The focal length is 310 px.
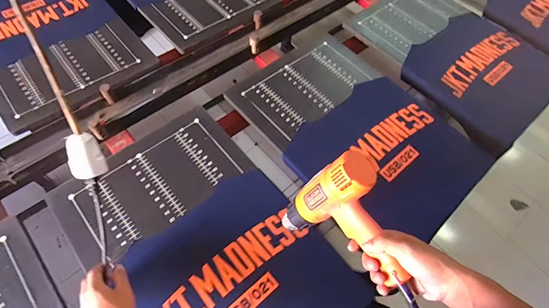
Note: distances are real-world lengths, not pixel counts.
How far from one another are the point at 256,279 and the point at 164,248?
0.652 ft

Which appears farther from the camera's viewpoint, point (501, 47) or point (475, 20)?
point (475, 20)

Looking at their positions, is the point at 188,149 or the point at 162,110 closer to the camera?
the point at 188,149

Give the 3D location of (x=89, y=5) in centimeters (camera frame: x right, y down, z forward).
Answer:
(-61.4, -49.4, 103.2)

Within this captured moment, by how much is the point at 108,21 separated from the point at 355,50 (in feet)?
2.62

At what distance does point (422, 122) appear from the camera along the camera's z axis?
83.6cm

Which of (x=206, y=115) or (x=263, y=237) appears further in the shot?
(x=206, y=115)

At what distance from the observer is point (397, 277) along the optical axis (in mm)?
407

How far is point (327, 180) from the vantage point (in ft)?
1.48

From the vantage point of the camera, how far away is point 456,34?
106.5 centimetres

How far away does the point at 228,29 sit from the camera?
3.305ft

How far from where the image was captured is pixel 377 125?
0.83 m

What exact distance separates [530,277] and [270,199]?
1.98 metres

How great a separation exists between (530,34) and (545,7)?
12.5 cm

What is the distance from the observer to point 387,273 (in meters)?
0.42

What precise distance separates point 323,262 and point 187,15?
0.87m

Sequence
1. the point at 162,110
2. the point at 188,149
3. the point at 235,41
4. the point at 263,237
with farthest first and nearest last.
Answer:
the point at 235,41 > the point at 162,110 > the point at 188,149 > the point at 263,237

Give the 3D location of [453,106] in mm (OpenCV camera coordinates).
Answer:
(523, -139, 908)

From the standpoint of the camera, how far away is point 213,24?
100.4 centimetres

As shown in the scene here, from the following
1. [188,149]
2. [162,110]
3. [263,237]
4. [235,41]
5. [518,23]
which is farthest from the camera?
[518,23]

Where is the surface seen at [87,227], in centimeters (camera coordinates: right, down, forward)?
(-39.4, 15.5, 65.6)

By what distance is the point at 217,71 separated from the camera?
924 mm

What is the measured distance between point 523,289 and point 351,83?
187.6cm
